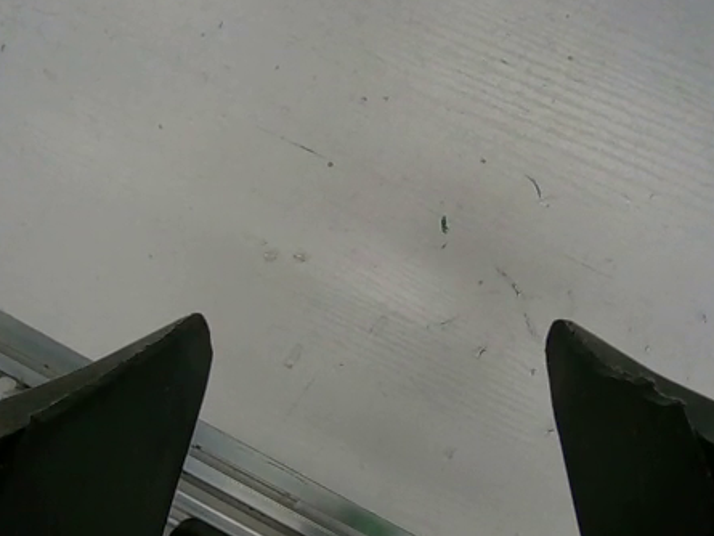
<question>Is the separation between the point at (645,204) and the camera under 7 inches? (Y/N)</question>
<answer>N</answer>
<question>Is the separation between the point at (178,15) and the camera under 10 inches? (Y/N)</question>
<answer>N</answer>
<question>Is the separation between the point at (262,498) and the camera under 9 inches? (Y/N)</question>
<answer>N</answer>
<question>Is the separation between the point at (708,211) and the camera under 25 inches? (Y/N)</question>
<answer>Y</answer>
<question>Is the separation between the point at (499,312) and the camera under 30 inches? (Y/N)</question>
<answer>Y</answer>
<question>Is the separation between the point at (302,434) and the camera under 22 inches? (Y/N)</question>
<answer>Y</answer>
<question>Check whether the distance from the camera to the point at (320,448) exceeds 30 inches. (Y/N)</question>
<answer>N</answer>
